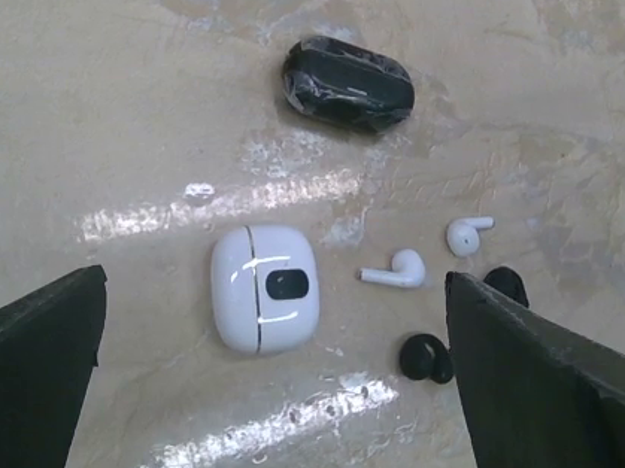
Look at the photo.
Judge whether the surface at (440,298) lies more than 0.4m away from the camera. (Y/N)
N.
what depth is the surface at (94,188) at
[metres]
~0.241m.
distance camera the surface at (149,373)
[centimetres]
~23.9cm.
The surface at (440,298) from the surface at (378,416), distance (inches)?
~2.5in.
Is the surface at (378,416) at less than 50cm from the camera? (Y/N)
Y.
